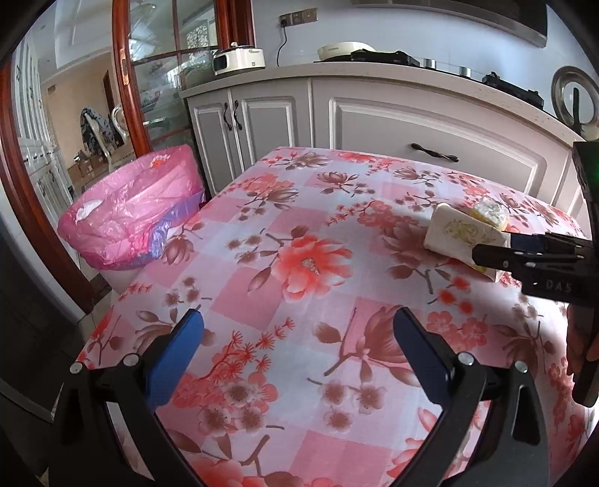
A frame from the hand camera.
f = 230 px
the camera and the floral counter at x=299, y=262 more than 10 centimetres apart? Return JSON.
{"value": true}
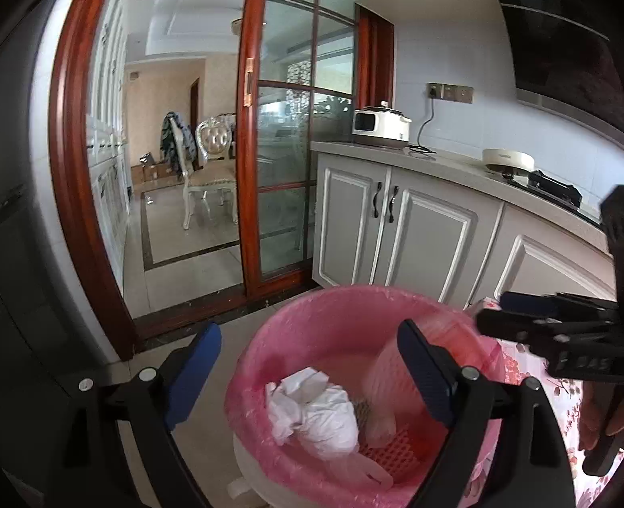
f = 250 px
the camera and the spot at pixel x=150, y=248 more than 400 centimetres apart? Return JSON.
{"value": false}
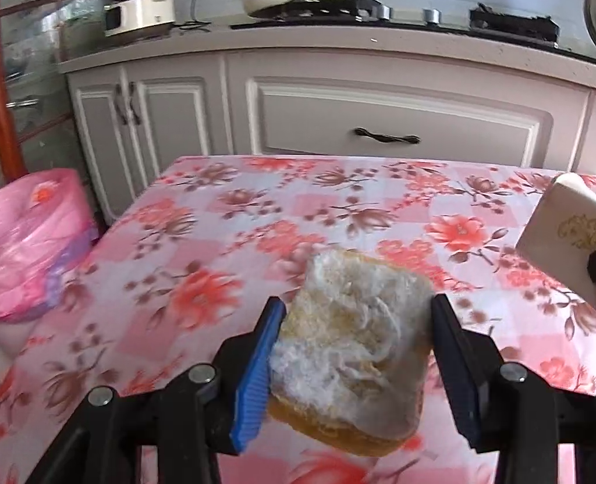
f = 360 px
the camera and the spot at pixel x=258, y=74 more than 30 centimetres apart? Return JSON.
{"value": true}
